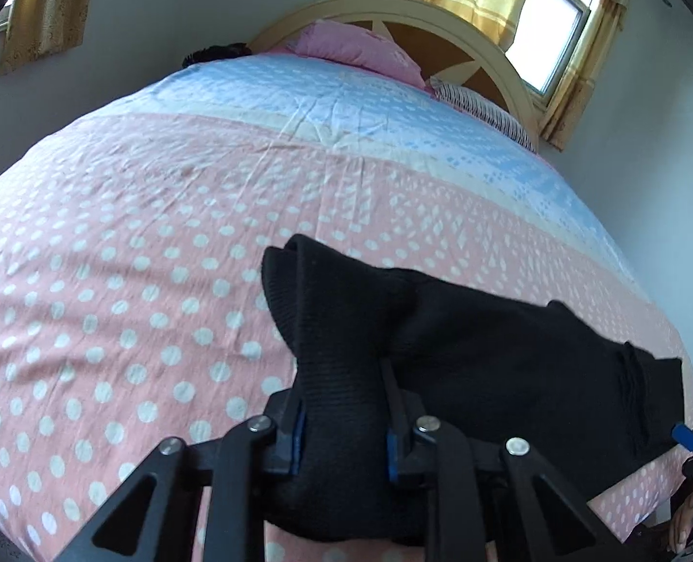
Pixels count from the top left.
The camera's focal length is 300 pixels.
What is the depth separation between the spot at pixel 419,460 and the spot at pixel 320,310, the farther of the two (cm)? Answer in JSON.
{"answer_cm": 4.2}
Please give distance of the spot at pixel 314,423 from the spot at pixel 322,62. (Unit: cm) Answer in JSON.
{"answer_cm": 127.5}
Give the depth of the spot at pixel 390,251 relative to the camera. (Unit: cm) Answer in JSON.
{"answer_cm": 21.3}
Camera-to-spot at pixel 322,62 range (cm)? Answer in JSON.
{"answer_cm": 95.6}
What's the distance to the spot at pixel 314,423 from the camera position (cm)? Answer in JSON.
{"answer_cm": 8.0}
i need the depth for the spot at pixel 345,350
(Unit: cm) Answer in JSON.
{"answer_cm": 10.0}
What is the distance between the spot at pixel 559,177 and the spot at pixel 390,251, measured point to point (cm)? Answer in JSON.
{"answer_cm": 141.7}
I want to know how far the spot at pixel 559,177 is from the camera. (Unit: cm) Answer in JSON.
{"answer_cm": 110.0}
